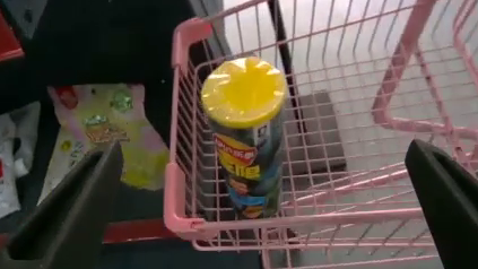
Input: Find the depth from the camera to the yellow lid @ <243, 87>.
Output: 29.9 centimeters
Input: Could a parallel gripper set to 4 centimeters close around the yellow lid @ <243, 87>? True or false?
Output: False
